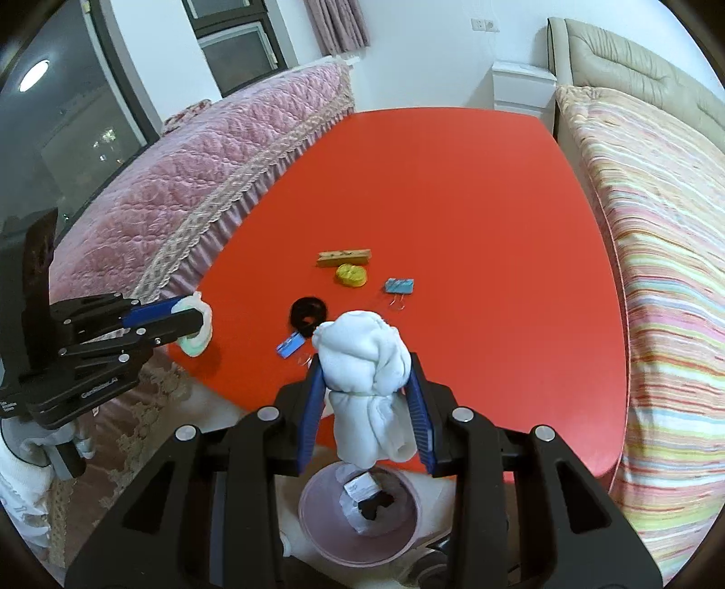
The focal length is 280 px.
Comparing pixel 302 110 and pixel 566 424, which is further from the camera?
pixel 302 110

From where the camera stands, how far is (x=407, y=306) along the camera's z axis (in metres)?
0.26

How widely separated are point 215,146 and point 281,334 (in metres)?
0.34

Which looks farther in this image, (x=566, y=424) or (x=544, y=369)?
(x=544, y=369)

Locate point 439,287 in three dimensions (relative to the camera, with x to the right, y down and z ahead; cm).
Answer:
(7.6, -0.7, 26.7)

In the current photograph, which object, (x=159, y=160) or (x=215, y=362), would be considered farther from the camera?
(x=159, y=160)

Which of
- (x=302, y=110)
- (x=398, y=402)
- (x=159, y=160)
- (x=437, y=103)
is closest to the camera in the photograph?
(x=398, y=402)

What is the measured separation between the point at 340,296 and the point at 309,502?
0.40 metres

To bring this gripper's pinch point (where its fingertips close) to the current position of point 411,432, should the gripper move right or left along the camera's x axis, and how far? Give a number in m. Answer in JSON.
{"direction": "right", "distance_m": 0.019}

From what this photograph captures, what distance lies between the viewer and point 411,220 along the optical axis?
0.33 metres

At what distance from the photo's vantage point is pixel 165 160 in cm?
30.8

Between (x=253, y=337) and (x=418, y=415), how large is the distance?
242 mm

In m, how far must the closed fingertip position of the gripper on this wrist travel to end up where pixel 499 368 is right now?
0.14

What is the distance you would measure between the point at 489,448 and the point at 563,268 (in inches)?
10.48

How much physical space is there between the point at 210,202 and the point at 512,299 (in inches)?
18.00

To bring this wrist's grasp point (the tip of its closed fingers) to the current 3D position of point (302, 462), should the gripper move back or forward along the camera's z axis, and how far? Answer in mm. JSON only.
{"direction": "back", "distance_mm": 65}

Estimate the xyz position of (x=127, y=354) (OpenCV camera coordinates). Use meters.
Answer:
(-0.136, 0.035, 0.116)

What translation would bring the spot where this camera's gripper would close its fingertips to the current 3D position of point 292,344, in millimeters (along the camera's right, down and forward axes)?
(-67, 11, 128)

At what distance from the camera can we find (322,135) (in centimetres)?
59.7

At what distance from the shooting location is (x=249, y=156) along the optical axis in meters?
0.44

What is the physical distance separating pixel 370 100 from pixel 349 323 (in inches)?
87.25

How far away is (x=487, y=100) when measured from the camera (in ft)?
4.47

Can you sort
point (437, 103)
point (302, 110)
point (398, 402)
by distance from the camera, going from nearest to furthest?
point (398, 402)
point (302, 110)
point (437, 103)

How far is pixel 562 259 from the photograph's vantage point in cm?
24.7

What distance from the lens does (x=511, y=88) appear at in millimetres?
983

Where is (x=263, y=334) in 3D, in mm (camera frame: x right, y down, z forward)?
(-104, 42, 282)

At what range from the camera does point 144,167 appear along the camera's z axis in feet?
1.21
